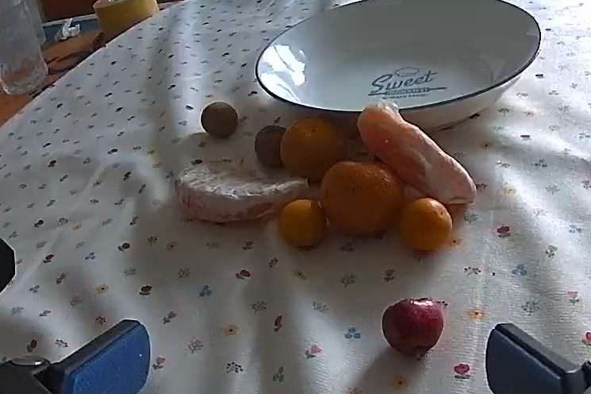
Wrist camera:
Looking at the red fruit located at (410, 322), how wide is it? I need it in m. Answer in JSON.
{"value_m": 0.025}

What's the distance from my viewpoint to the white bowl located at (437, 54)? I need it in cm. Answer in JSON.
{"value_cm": 44.9}

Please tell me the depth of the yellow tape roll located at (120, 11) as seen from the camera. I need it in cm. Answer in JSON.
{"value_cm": 68.4}

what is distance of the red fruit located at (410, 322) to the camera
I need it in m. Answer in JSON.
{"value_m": 0.231}

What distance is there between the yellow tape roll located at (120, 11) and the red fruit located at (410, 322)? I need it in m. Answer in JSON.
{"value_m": 0.598}

